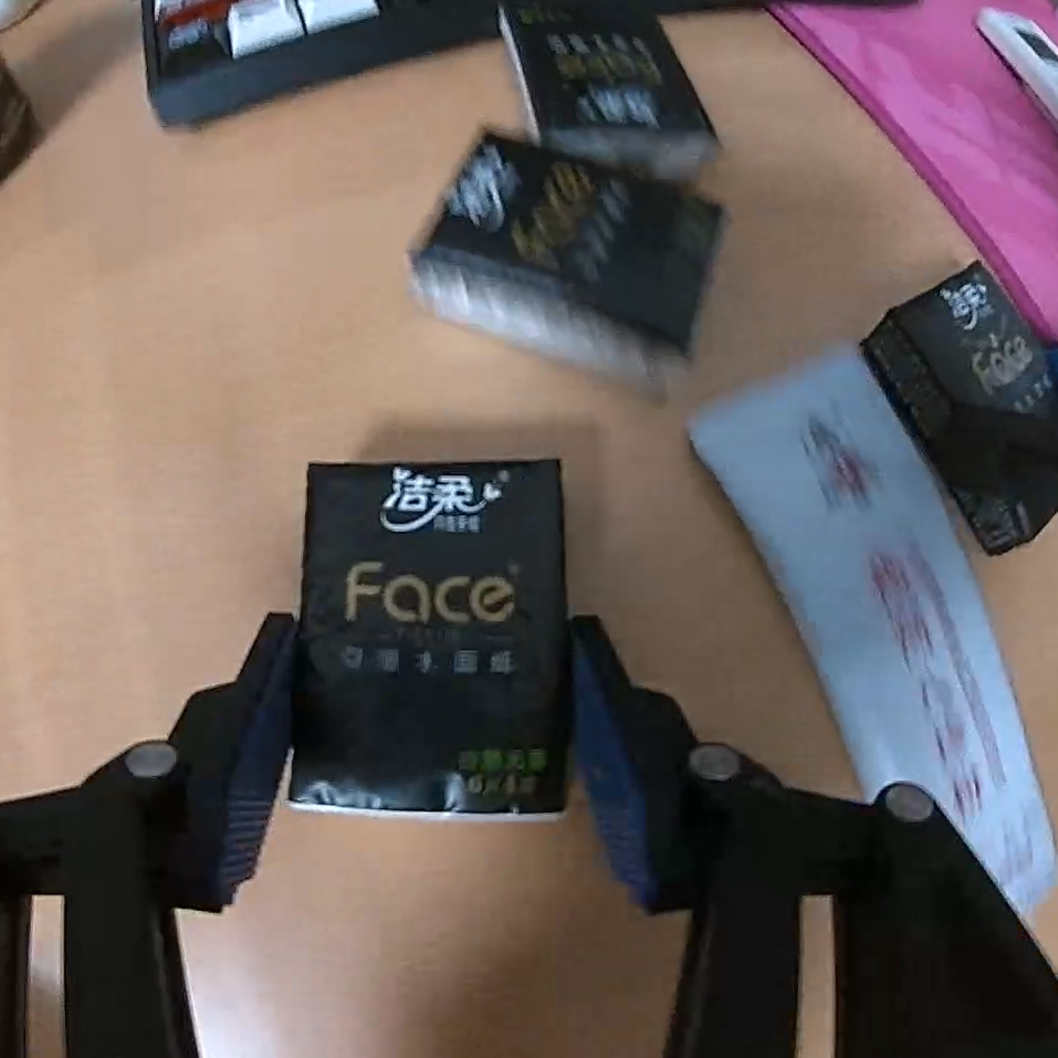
**From the camera's viewpoint, on which side of the black Face tissue pack at (433,632) is the white card at (886,609) not located: right or left?
A. left B. right**
A

**Is it false or true that the black Face tissue pack at (433,632) lies on the side of the white card at (886,609) opposite the right?
A. false B. true**
B

